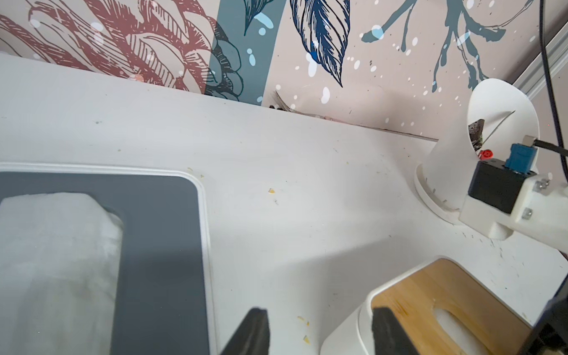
What's the depth to the dark tray seen at (161, 261)? Round it.
Answer:
24 cm
Which is the more distant of the spot at (242, 94) and the spot at (129, 291)?
Answer:
the spot at (242, 94)
Find the distance between the spot at (242, 94) and the dark tray seen at (161, 261). Round it.
Answer:
28 cm
Depth to the spot at (11, 11), please. Round it.
Answer:
33 cm
How far is the spot at (496, 125) from where the picture was taken? Round it.
Answer:
38 cm
How far does the spot at (437, 86) lie from the point of view of this shot? Round it.
Answer:
57 cm
